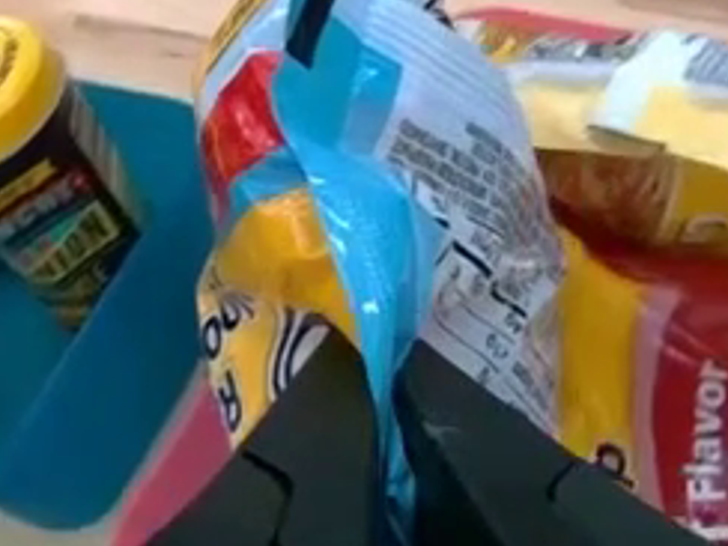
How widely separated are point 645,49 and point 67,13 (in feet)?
1.054

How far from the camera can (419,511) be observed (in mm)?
85

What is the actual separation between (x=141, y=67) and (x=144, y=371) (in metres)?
0.167

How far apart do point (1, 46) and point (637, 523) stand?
22.6 centimetres

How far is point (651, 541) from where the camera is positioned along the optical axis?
64mm

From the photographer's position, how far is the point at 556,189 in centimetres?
20.0

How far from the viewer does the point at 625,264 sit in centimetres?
19.1

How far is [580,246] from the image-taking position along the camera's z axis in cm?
19.2

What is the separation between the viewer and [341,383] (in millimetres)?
90

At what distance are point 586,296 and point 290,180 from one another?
9.6 centimetres

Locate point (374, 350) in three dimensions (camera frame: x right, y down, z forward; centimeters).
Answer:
(0.1, 0.7, 9.3)

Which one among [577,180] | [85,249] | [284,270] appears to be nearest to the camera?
[284,270]

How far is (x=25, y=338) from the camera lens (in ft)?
1.102

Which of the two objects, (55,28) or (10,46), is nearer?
(10,46)

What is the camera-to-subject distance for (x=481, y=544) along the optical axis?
0.226 feet

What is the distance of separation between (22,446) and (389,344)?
175mm

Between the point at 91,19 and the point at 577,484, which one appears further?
the point at 91,19

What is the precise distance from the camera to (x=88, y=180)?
0.882 feet

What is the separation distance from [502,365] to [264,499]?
0.055m

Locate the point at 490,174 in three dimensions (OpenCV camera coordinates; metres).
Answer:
(0.015, -0.012, 0.121)

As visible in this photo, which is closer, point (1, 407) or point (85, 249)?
point (85, 249)

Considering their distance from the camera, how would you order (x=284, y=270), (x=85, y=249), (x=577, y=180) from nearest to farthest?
(x=284, y=270) < (x=577, y=180) < (x=85, y=249)

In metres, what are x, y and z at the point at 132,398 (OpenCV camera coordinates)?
(-0.068, 0.036, 0.281)
